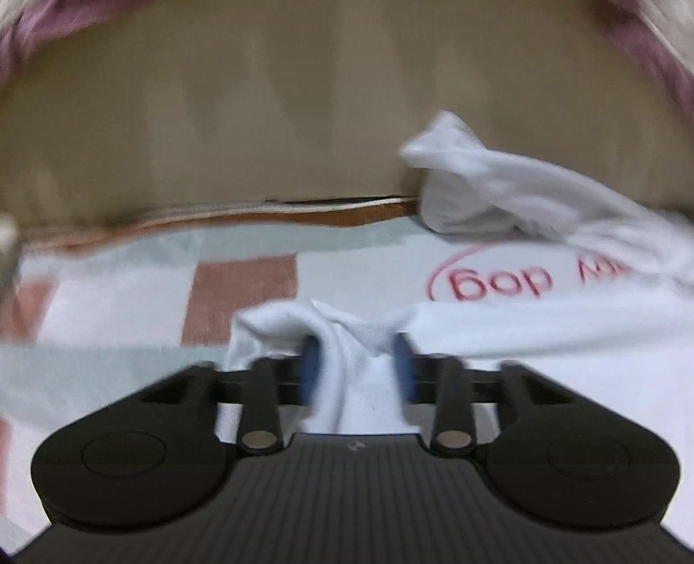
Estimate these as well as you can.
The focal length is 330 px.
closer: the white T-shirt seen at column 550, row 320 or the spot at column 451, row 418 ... spot at column 451, row 418
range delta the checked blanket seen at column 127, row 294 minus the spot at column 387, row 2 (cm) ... 3.9
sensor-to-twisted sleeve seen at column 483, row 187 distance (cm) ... 21.4
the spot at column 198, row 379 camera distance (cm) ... 8.6
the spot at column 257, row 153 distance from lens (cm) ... 23.1
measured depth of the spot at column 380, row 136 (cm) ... 22.9
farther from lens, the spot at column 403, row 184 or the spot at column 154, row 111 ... spot at column 403, row 184
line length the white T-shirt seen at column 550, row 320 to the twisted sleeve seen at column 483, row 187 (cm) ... 10.2
